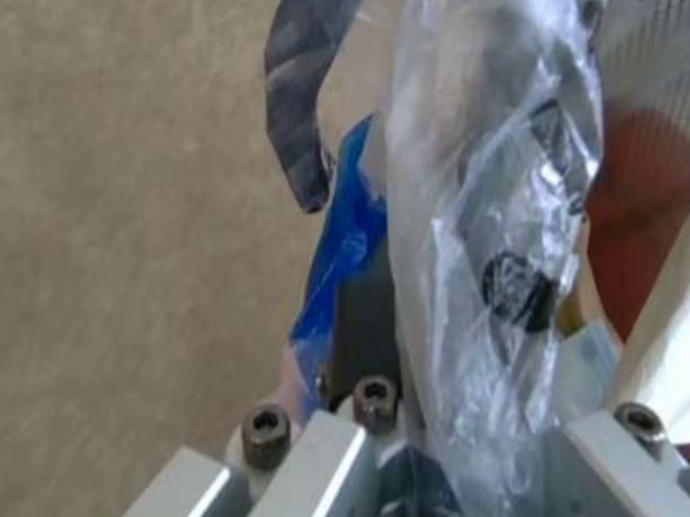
[request] Depth to point (34, 103), please.
[reply] about 20.4 in
[request] What depth does the camera see point (21, 461) at?
[reply] about 16.0 in
[request] how far away is point (77, 500) from point (194, 283)
[reply] about 6.4 in
[request] What is the distance between the camera and point (77, 500)?
[reply] about 16.1 in
